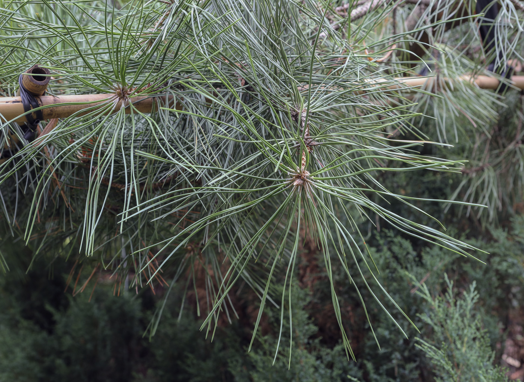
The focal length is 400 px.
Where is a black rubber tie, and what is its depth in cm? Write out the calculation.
Location: (27, 108)
Opposite edges: (23, 73), (33, 140)
Size in pixels = sqrt((33 - 23)^2 + (140 - 73)^2) = 68 px
True size: about 8.0 cm
Depth = focal length * true size / size in pixels = 400 * 8.0 / 68 = 47.1 cm
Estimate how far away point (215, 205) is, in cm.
58.5
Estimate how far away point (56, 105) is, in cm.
46.9
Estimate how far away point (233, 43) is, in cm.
48.4
